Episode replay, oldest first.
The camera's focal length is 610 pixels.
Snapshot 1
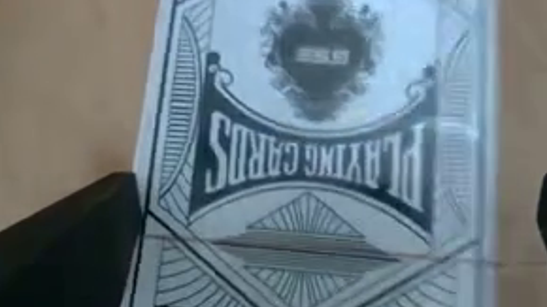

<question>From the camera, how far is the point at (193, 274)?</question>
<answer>11.4 cm.</answer>
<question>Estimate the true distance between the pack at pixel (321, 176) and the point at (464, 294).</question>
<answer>3.4 cm.</answer>
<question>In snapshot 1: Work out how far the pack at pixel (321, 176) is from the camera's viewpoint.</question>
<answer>11.5 cm.</answer>
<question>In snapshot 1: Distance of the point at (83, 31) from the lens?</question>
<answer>13.1 cm.</answer>
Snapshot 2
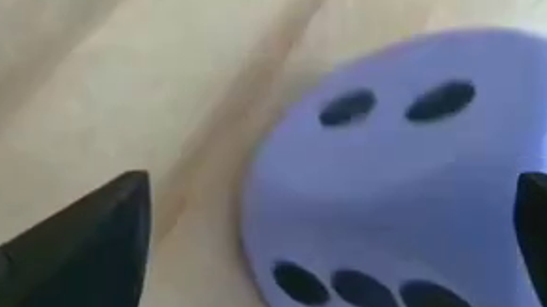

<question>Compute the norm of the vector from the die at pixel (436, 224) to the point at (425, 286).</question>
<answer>1.6 cm.</answer>
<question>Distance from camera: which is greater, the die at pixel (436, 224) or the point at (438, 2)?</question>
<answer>The point at (438, 2).</answer>
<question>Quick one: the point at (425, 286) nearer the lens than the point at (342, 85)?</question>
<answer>Yes.</answer>
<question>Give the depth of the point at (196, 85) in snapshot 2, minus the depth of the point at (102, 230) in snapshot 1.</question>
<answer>6.6 cm.</answer>
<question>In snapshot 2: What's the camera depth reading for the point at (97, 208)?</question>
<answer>8.9 cm.</answer>
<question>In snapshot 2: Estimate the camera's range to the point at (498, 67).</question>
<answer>14.5 cm.</answer>
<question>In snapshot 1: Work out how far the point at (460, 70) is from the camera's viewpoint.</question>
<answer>11.8 cm.</answer>
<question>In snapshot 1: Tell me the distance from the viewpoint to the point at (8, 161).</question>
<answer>12.8 cm.</answer>
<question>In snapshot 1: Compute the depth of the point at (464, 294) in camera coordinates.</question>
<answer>11.3 cm.</answer>
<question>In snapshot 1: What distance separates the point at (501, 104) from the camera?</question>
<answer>13.0 cm.</answer>
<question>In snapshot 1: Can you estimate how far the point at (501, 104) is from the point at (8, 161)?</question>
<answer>10.5 cm.</answer>
